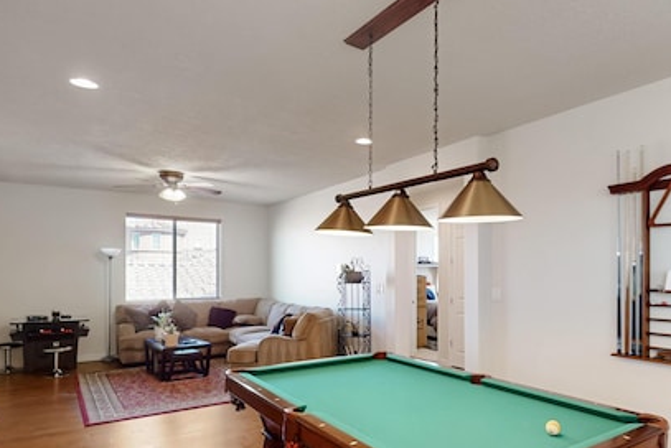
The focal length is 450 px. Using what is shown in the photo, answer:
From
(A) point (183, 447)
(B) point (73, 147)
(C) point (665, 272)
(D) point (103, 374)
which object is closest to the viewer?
(C) point (665, 272)

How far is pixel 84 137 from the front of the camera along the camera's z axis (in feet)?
15.4

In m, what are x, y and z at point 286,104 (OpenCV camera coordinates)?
(-0.37, -0.90, 3.69)

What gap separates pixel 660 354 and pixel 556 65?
2.05 metres

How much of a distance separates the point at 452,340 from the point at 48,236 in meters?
6.17

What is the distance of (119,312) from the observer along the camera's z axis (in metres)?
7.02

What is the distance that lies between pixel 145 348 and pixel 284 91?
188 inches

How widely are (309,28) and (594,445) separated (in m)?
2.37

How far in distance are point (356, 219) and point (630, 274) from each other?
6.58 feet

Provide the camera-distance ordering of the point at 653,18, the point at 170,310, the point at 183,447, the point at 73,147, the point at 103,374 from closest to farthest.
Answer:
the point at 653,18 → the point at 183,447 → the point at 73,147 → the point at 103,374 → the point at 170,310

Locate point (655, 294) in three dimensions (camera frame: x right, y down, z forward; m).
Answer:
(2.20, 0.48, 2.91)

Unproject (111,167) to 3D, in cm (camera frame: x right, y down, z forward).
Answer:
(-270, -65, 589)

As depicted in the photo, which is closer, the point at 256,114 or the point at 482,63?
the point at 482,63

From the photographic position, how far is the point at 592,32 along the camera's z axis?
2483mm

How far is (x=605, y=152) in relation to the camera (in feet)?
10.9

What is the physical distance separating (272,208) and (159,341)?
350 centimetres

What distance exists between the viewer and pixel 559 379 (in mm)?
3437

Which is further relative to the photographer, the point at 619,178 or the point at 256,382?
the point at 619,178

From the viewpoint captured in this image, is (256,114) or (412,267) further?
(412,267)

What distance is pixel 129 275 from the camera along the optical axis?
7.80m

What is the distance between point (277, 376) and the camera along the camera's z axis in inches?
106

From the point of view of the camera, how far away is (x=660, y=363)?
111 inches

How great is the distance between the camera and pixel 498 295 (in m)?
4.01
